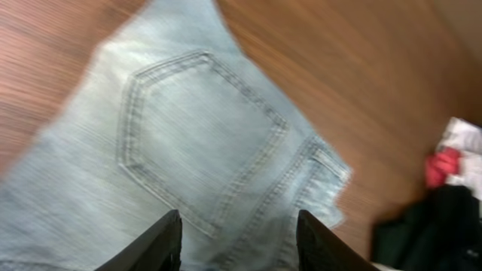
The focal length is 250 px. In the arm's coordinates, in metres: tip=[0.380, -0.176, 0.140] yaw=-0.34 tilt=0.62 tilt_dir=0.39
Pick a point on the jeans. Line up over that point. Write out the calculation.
Jeans: at (179, 135)
Spot straight below the gripper: (164, 163)
Error right in the picture ≈ 0.015 m
Error up in the picture ≈ 0.027 m
Picture right, in the arm's axes = (cos(yaw), sin(yaw)) = (cos(-0.34), sin(-0.34)) = (0.943, -0.333)
Picture up, in the arm's axes = (-sin(yaw), cos(yaw)) = (0.333, 0.943)
Move = error right × picture right + error up × picture up = 0.015 × (0.943, -0.333) + 0.027 × (0.333, 0.943) = (0.023, 0.020) m
Goal = tip + move = (0.380, -0.176) + (0.023, 0.020) = (0.403, -0.156) m
Length of the move = √(0.023² + 0.020²) = 0.030 m
Already lined up (within 0.02 m)? 0.030 ≥ 0.02, so no
